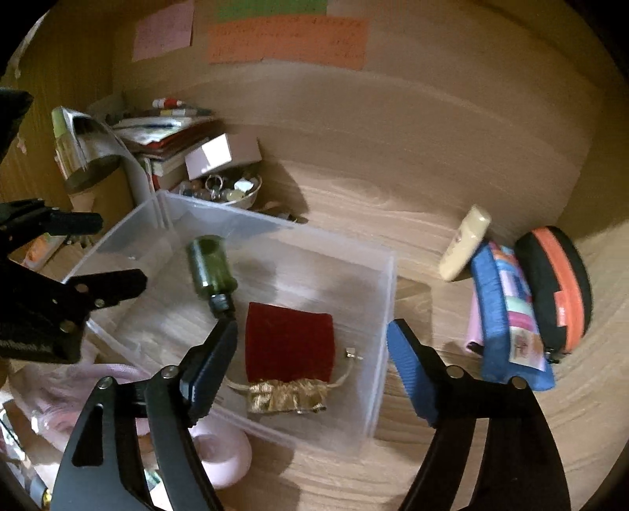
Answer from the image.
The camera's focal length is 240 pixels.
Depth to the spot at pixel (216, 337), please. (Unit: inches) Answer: 3.6 in
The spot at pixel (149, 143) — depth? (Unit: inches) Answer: 7.9 in
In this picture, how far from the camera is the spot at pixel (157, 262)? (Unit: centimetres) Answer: 24.1 cm
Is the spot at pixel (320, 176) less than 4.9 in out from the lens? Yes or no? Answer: No
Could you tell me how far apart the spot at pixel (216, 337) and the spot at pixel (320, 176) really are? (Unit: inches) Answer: 10.2 in
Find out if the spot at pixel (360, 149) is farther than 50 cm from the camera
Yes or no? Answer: No
